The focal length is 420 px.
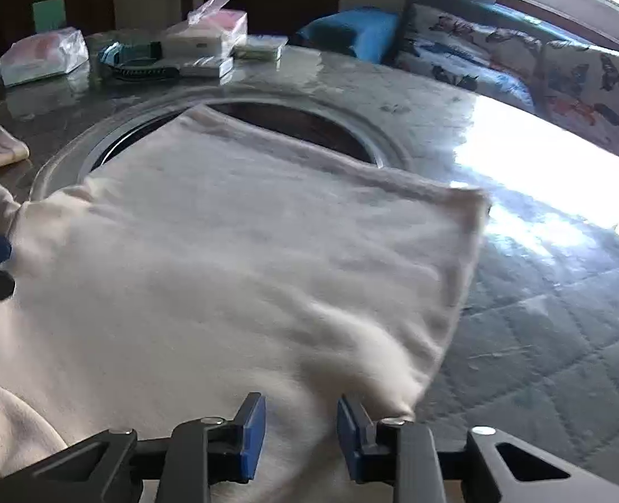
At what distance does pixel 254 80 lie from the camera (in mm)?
473

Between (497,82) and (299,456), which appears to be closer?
(299,456)

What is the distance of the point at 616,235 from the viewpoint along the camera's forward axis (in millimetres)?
315

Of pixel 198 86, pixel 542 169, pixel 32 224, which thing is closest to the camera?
pixel 32 224

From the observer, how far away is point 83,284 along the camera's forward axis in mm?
212

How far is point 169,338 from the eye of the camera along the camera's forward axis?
192 millimetres

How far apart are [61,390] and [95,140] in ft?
0.89

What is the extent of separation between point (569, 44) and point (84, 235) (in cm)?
200.0

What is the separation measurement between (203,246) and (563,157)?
0.42 meters

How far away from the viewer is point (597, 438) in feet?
0.55

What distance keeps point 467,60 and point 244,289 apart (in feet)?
5.64

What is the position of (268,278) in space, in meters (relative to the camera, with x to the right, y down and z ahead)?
(-0.023, 0.015, 0.228)

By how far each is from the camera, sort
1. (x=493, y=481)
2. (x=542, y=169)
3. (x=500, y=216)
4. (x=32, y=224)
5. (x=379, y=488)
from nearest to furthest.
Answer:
(x=493, y=481) < (x=379, y=488) < (x=32, y=224) < (x=500, y=216) < (x=542, y=169)

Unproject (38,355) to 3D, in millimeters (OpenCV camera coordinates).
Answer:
(-136, 48, 172)

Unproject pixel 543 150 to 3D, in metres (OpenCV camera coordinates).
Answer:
(0.272, -0.126, 0.424)

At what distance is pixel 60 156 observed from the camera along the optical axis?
32.7 centimetres

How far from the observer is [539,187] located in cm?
35.3

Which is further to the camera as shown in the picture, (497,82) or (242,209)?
(497,82)

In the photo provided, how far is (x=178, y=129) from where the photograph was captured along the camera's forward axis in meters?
0.36

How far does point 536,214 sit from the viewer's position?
1.035 ft

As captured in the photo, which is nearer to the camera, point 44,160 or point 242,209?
point 242,209

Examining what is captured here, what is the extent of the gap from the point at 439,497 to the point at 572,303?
0.24 m

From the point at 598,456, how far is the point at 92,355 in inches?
10.47
